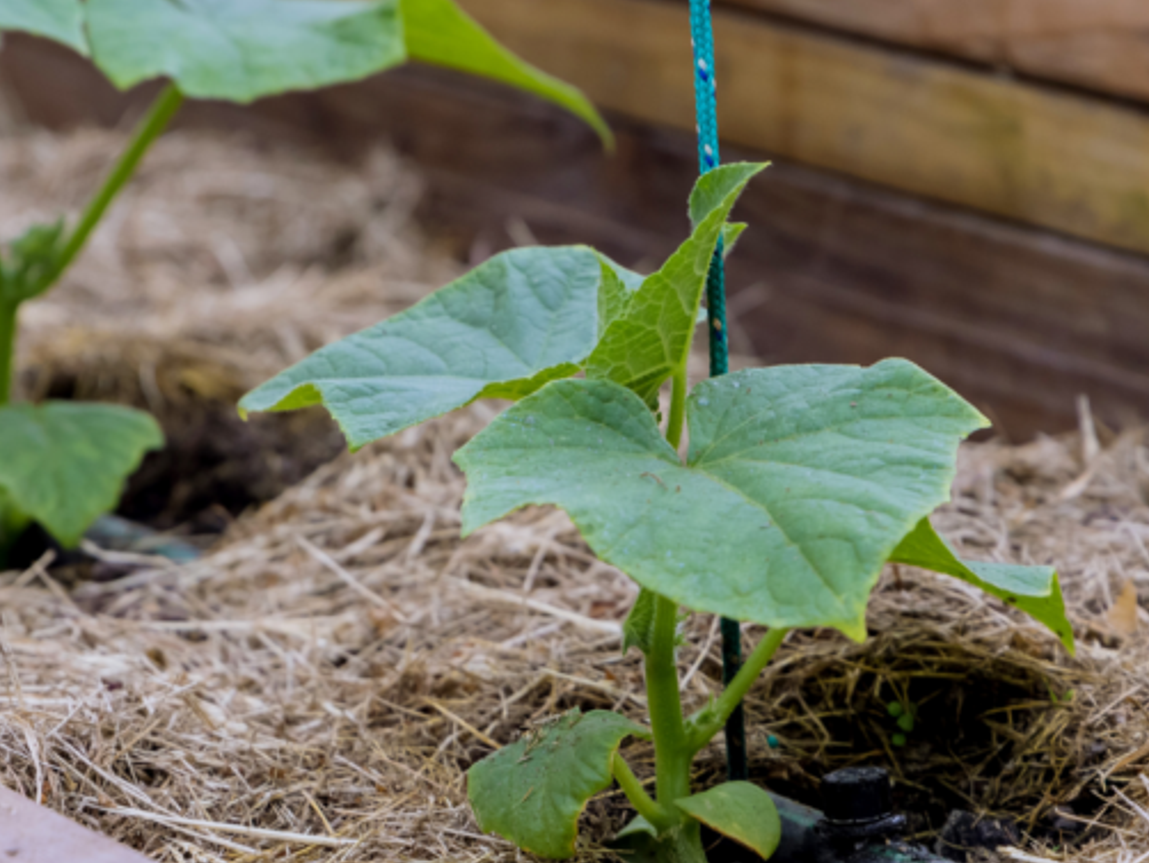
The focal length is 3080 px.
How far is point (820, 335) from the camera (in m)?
1.257
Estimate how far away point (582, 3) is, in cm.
131.8
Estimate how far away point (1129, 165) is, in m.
1.144
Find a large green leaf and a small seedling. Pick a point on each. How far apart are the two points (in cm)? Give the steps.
Large green leaf: pixel (289, 37), depth: about 99.8 cm
Small seedling: pixel (662, 502), depth: about 76.1 cm
Difference in the image plane: about 17.8 cm
Depth difference = 99.8 - 76.1 = 23.7 cm
Distance = sqrt(difference in the image plane^2 + depth difference^2) = sqrt(17.8^2 + 23.7^2) = 29.6 cm
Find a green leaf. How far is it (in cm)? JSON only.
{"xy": [742, 481], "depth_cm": 77.4}
